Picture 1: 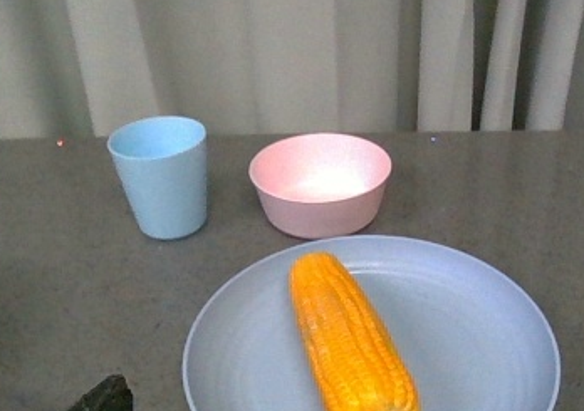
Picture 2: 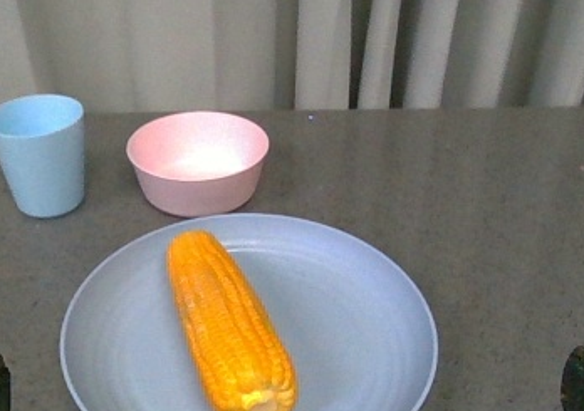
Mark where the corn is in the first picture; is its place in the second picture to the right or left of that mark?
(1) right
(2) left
2

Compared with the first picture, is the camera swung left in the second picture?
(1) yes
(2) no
2

